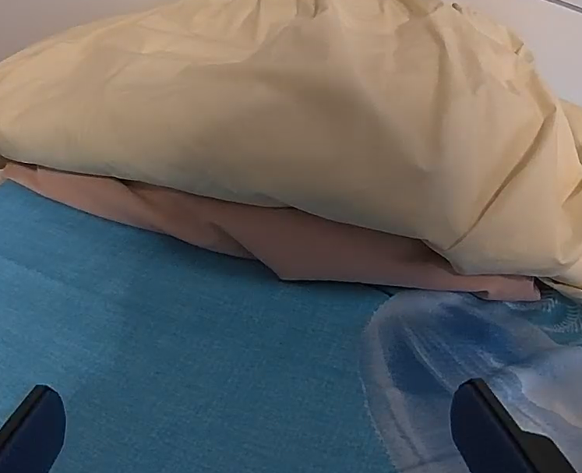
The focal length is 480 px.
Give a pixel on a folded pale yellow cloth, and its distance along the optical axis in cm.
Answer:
(299, 121), 21.6 cm

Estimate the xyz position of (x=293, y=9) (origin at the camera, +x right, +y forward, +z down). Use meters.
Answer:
(0.004, 0.334, -0.171)

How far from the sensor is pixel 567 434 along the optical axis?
18.1 centimetres

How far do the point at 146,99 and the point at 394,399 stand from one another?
19.6cm

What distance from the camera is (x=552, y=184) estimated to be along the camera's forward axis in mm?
215

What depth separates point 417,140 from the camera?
0.206m

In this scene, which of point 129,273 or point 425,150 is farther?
point 129,273

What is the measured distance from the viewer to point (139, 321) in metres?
0.216

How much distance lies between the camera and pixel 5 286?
223mm

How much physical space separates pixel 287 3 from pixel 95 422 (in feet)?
1.029

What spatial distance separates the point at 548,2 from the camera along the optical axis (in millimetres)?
341

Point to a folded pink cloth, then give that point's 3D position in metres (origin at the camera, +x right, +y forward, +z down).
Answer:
(317, 244), at (0.013, 0.229, 0.004)

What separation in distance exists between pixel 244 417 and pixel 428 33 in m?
0.237

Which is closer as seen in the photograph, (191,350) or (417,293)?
(191,350)

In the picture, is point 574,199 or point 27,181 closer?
point 574,199

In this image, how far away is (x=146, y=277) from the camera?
0.238m

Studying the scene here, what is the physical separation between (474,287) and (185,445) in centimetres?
16.0

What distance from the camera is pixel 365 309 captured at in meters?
0.234

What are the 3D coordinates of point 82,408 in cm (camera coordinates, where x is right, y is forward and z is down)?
(-8.6, 17.7, 7.2)

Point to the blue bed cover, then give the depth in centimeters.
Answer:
(175,416), 18.0 centimeters
